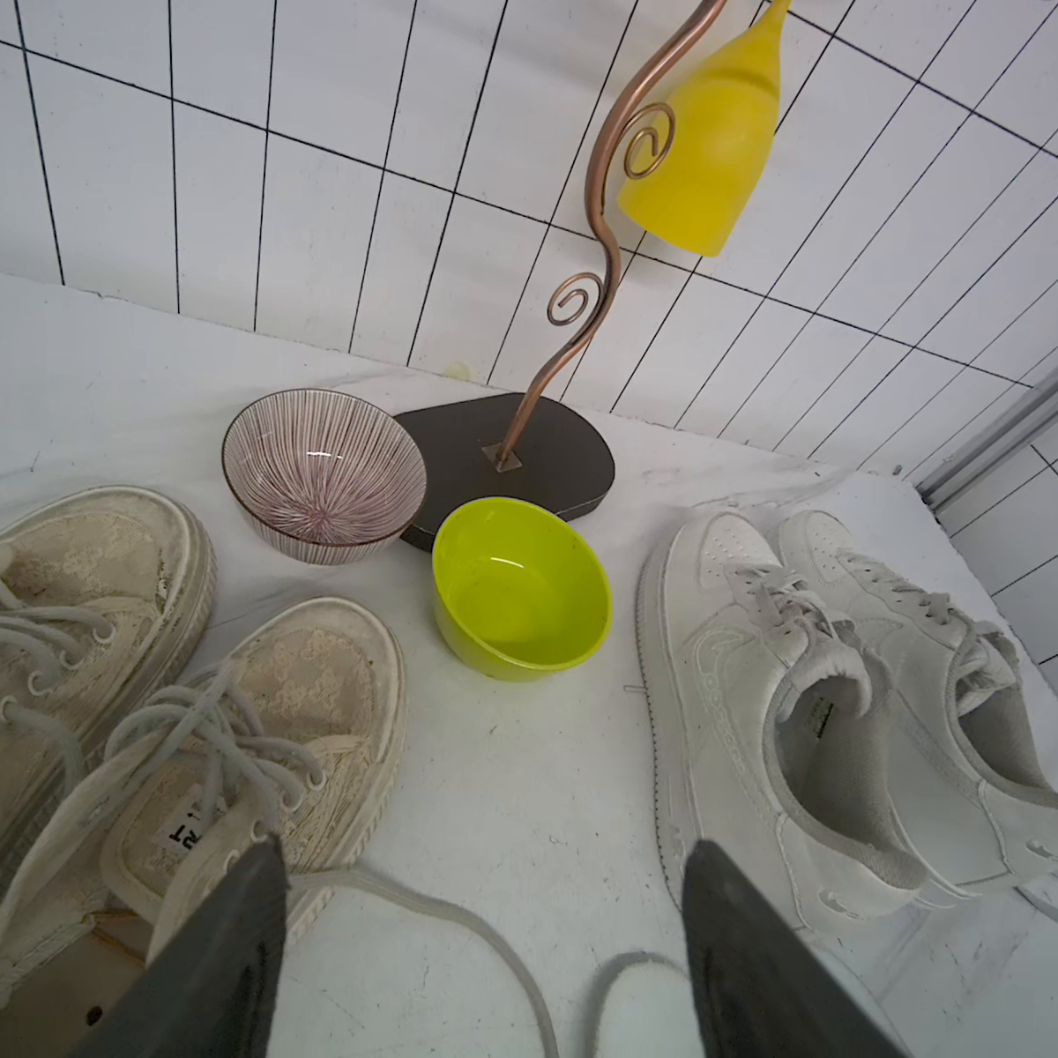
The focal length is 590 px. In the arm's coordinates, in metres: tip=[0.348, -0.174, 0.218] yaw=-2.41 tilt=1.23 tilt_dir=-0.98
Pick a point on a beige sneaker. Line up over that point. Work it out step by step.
Beige sneaker: at (186, 791)
Spot straight below the gripper: (288, 1005)
Offset right in the picture ≈ -0.055 m
Offset up in the picture ≈ 0.055 m
Picture right, in the arm's axes = (cos(yaw), sin(yaw)) = (cos(-2.41), sin(-2.41)) = (-0.744, -0.668)
Picture up, in the arm's axes = (-sin(yaw), cos(yaw)) = (0.668, -0.744)
Move = offset right * picture right + offset up * picture up = -0.055 * (-0.744, -0.668) + 0.055 * (0.668, -0.744) = (0.078, -0.004) m
New position = tip + move = (0.348, -0.174) + (0.078, -0.004) = (0.426, -0.178) m
Length of the move = sqrt(0.078^2 + (-0.004)^2) = 0.078 m
Already lined up (within 0.02 m)? 0.078 >= 0.02, so no
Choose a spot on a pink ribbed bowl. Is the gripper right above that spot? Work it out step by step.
Pink ribbed bowl: at (321, 460)
Spot straight below the gripper: (288, 1005)
Offset right in the picture ≈ -0.033 m, after correcting for the viewing angle (in raw pixels, the point is right of the landing spot)
Offset up in the picture ≈ 0.252 m
Picture right, in the arm's axes = (cos(yaw), sin(yaw)) = (cos(-2.41), sin(-2.41)) = (-0.744, -0.668)
Picture up, in the arm's axes = (-sin(yaw), cos(yaw)) = (0.668, -0.744)
Move = offset right * picture right + offset up * picture up = -0.033 * (-0.744, -0.668) + 0.252 * (0.668, -0.744) = (0.193, -0.165) m
New position = tip + move = (0.348, -0.174) + (0.193, -0.165) = (0.541, -0.339) m
Length of the move = sqrt(0.193^2 + (-0.165)^2) = 0.254 m
Lined up (within 0.02 m)? 0.254 >= 0.02, so no
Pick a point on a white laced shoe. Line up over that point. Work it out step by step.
White laced shoe: at (991, 828)
Spot straight below the gripper: (288, 1005)
Offset right in the picture ≈ 0.339 m
Offset up in the picture ≈ 0.072 m
Picture right, in the arm's axes = (cos(yaw), sin(yaw)) = (cos(-2.41), sin(-2.41)) = (-0.744, -0.668)
Picture up, in the arm's axes = (-sin(yaw), cos(yaw)) = (0.668, -0.744)
Move = offset right * picture right + offset up * picture up = 0.339 * (-0.744, -0.668) + 0.072 * (0.668, -0.744) = (-0.204, -0.280) m
New position = tip + move = (0.348, -0.174) + (-0.204, -0.280) = (0.144, -0.454) m
Length of the move = sqrt((-0.204)^2 + (-0.280)^2) = 0.346 m
Already lined up (within 0.02 m)? 0.346 >= 0.02, so no
